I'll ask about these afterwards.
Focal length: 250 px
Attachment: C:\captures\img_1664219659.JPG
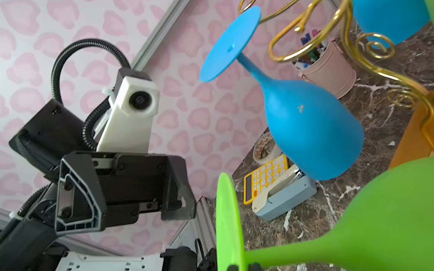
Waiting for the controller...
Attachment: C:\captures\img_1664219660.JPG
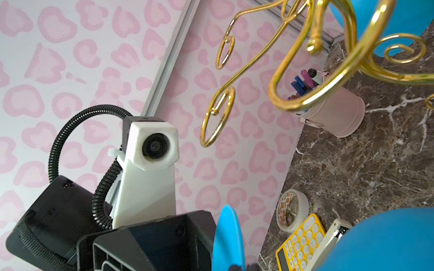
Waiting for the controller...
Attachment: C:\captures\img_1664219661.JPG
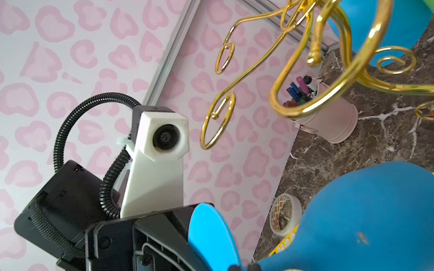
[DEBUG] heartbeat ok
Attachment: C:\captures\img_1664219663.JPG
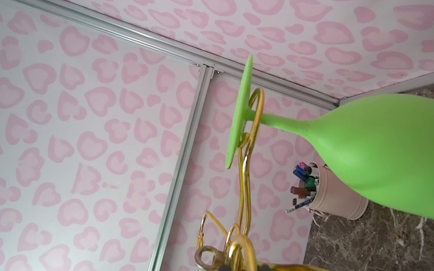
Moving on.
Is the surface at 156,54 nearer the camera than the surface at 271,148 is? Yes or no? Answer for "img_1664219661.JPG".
yes

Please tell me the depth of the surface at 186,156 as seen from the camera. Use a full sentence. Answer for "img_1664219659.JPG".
Measured from the camera, the surface at 186,156 is 810 millimetres away.

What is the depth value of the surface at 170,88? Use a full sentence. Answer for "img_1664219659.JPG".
The range from the camera to the surface at 170,88 is 732 millimetres.

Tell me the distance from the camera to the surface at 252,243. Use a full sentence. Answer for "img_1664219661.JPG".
From the lens, the surface at 252,243 is about 739 millimetres away.

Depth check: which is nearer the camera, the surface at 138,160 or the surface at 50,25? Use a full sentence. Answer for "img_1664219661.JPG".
Comparing the surface at 138,160 with the surface at 50,25, the nearer to the camera is the surface at 138,160.

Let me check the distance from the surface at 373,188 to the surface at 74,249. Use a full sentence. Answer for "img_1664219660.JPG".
The straight-line distance between the surface at 373,188 and the surface at 74,249 is 433 millimetres.

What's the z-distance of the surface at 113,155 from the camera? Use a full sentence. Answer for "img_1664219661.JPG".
The surface at 113,155 sits 629 millimetres from the camera.

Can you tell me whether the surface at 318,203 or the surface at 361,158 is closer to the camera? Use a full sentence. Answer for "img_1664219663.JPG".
Of the surface at 318,203 and the surface at 361,158, the lower depth value goes to the surface at 361,158.

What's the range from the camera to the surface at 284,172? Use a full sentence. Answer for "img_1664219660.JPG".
Measured from the camera, the surface at 284,172 is 741 millimetres away.

